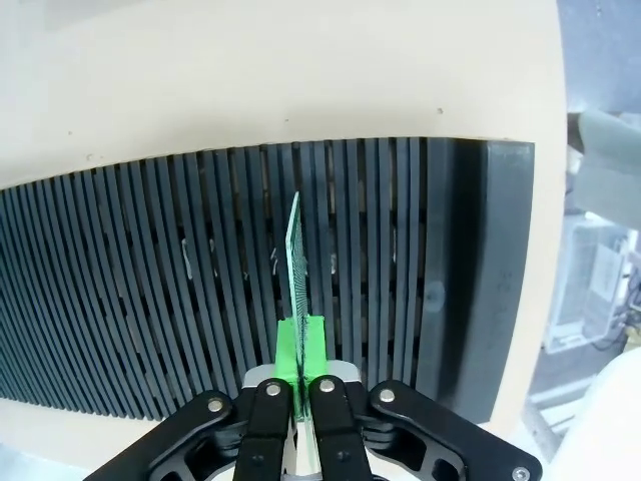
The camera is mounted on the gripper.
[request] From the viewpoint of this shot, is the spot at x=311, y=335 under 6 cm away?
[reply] no
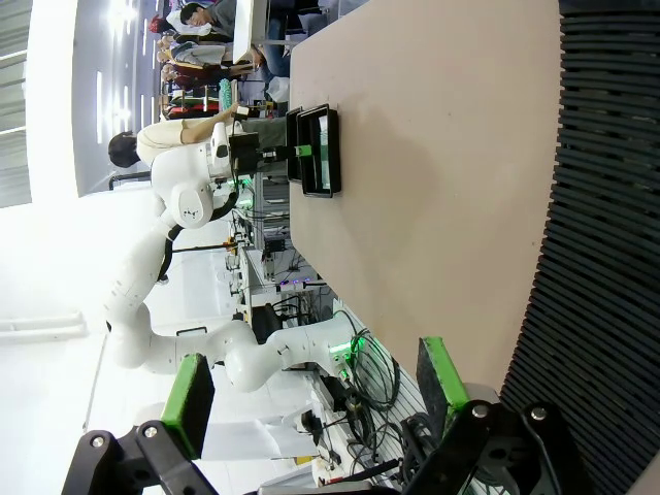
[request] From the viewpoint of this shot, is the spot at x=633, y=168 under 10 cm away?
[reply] no
